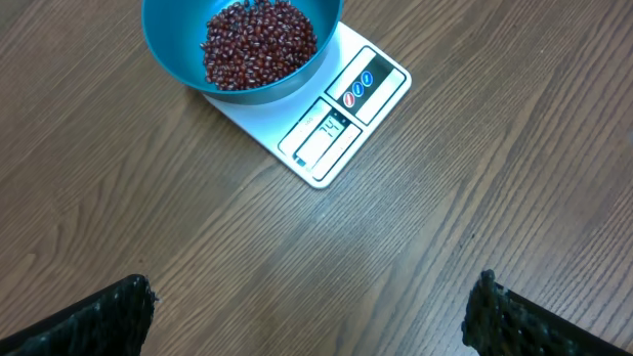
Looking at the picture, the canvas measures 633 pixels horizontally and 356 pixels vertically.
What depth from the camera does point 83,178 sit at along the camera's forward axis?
35.6 centimetres

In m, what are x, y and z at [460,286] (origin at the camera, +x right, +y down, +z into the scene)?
(0.133, 0.101, 0.308)

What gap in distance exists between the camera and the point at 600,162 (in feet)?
1.05

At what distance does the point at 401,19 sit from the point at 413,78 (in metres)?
0.07

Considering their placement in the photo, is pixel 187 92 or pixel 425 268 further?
pixel 187 92

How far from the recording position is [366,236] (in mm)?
323

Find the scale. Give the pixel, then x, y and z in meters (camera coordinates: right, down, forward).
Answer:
(338, 121), at (0.022, -0.056, 0.329)

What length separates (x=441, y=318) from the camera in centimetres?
30.4

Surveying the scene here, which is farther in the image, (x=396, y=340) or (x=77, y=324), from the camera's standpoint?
(x=396, y=340)

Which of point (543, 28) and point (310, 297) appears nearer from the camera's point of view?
point (310, 297)

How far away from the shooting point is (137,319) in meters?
0.09

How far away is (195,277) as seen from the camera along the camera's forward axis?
0.33 m

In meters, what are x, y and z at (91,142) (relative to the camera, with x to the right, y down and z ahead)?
(-0.250, -0.039, 0.365)

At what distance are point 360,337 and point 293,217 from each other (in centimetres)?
12.7

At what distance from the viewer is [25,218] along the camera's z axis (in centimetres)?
35.3

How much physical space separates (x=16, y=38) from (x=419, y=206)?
1.684ft

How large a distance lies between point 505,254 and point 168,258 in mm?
327

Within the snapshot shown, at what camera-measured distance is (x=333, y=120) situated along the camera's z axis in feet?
1.08

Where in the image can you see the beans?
(258, 42)
